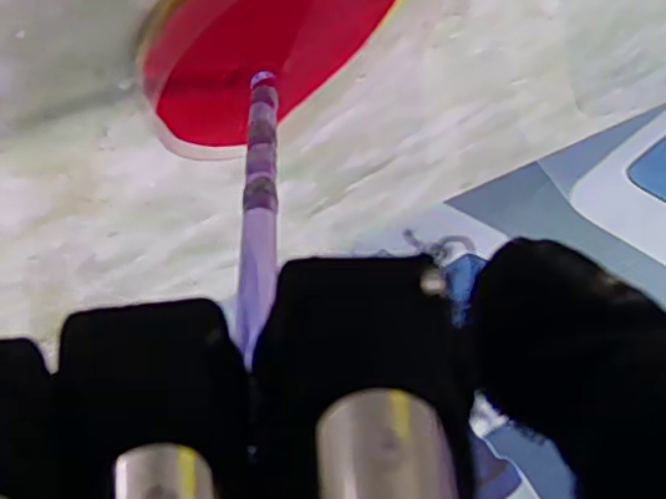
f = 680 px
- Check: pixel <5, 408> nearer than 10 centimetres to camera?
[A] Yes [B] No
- [A]
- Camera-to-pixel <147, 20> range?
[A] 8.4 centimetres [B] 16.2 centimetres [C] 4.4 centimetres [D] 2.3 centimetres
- [B]
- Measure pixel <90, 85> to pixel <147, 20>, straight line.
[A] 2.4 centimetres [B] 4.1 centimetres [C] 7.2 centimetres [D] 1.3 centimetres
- [A]
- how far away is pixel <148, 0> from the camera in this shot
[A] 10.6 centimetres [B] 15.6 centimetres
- [B]
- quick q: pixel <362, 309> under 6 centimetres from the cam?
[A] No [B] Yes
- [A]
